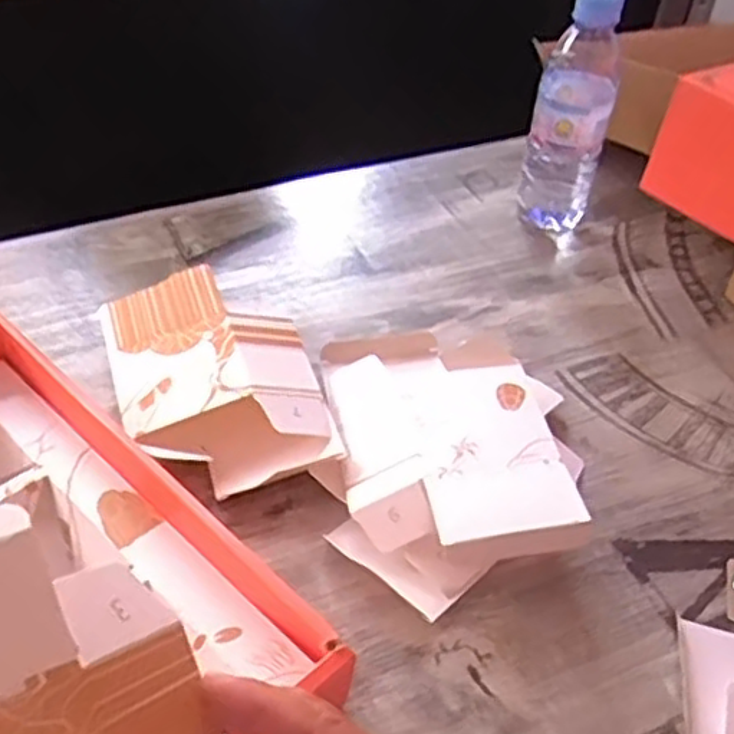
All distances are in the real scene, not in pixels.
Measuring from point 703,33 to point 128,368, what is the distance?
703 millimetres

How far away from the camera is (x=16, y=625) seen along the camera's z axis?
0.903 ft

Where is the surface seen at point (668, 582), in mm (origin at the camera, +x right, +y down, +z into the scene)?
(178, 128, 499)

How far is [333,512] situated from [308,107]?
0.85 metres

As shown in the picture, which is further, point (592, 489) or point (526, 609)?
point (592, 489)

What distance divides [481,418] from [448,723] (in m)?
0.18

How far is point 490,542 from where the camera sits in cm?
47.0

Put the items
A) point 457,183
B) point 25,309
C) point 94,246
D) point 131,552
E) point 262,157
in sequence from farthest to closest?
point 262,157 > point 457,183 > point 94,246 > point 25,309 > point 131,552

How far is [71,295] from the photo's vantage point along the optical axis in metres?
0.67

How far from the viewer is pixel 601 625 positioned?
47.9 cm

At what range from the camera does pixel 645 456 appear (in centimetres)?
57.4

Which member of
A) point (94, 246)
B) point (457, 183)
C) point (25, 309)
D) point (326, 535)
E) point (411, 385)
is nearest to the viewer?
point (326, 535)

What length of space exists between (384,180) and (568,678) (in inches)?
19.39

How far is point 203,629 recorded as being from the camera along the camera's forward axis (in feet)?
1.37

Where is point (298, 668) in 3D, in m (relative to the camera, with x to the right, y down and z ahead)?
(-0.033, 0.146, 0.403)

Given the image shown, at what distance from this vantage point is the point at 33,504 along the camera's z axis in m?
0.48

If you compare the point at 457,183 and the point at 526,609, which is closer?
the point at 526,609

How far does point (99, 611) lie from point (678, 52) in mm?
868

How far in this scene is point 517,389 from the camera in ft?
1.81

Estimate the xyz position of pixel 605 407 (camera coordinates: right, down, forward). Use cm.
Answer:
(16.6, 3.0, 60.4)

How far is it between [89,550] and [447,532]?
19.5 cm

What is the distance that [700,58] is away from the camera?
0.94 meters

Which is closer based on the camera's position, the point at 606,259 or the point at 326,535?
the point at 326,535
